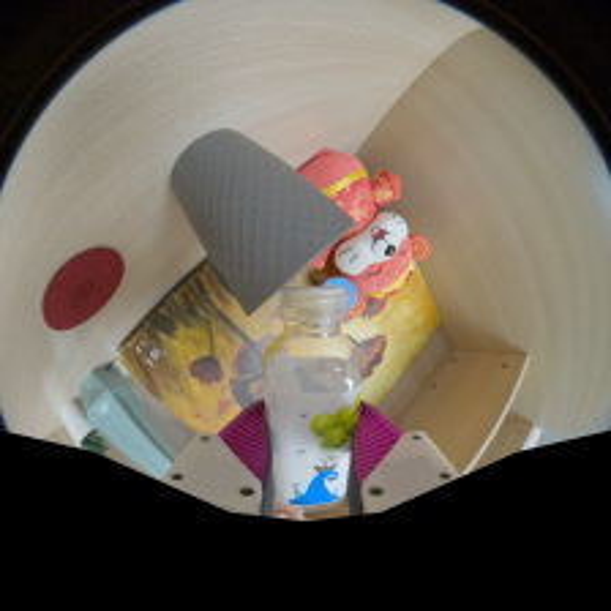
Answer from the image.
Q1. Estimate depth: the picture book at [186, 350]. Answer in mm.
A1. About 293 mm from the camera.

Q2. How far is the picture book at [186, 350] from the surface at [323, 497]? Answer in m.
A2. Somewhere around 0.258 m.

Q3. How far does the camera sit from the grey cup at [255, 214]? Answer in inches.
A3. Roughly 4.1 in.

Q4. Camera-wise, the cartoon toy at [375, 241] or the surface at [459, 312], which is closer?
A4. The cartoon toy at [375, 241] is closer.

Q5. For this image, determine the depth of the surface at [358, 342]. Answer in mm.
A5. 400 mm, roughly.

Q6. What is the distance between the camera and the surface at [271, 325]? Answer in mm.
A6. Around 336 mm.

